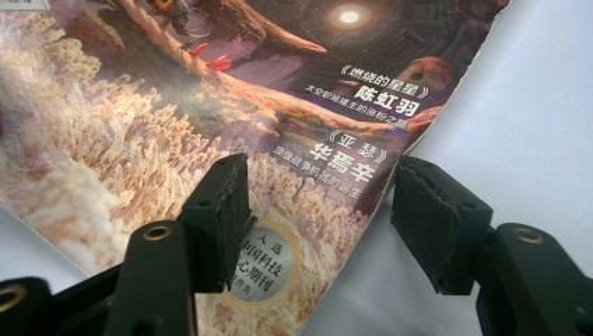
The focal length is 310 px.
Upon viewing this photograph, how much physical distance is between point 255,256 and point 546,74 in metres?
0.141

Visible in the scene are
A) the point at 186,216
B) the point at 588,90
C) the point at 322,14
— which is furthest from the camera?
the point at 322,14

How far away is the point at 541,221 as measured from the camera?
0.325ft

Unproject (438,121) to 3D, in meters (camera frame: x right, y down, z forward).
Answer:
(0.058, -0.019, 0.123)

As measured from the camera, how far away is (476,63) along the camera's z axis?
5.37 inches

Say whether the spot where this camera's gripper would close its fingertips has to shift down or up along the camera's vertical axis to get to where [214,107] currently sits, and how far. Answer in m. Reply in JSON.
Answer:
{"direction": "up", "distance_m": 0.029}

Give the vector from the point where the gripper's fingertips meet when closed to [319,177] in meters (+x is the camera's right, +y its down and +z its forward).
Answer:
(-0.002, -0.004, -0.019)

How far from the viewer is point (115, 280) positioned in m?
0.064

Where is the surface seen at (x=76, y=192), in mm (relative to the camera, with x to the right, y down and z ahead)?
(-75, 8, 103)

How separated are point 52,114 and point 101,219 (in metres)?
0.055

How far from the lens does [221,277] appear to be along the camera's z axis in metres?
0.069

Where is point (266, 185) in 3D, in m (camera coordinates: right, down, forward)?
(-0.009, 0.006, 0.096)

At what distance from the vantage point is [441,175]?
7.9 centimetres

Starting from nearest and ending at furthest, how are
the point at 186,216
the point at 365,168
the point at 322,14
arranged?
the point at 186,216 → the point at 365,168 → the point at 322,14

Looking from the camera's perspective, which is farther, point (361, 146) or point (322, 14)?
point (322, 14)

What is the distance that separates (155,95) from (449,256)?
0.371ft

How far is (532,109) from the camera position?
121mm

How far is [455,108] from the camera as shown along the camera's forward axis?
0.125 m

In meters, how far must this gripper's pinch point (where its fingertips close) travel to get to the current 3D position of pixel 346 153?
0.021

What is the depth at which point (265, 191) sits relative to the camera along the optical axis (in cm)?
9.6

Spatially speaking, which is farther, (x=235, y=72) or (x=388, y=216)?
(x=235, y=72)

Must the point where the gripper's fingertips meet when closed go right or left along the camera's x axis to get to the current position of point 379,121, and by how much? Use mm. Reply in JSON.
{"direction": "right", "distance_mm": 19}

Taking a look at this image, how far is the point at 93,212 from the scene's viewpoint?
0.327ft

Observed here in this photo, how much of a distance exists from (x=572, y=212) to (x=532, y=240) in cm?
5.9

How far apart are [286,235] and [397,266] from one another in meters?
0.038

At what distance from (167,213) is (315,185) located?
0.048 m
